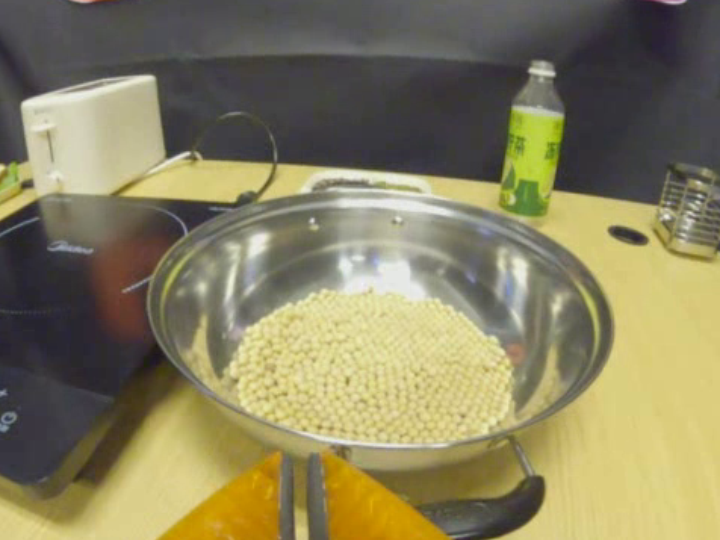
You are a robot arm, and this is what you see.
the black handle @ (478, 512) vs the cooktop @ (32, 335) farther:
The cooktop
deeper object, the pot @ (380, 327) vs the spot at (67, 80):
The spot at (67, 80)
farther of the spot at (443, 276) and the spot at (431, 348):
The spot at (443, 276)
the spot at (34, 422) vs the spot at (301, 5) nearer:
The spot at (34, 422)
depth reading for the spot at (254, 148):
813 mm
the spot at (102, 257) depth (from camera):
334 mm
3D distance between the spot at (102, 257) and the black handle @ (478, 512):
323 mm
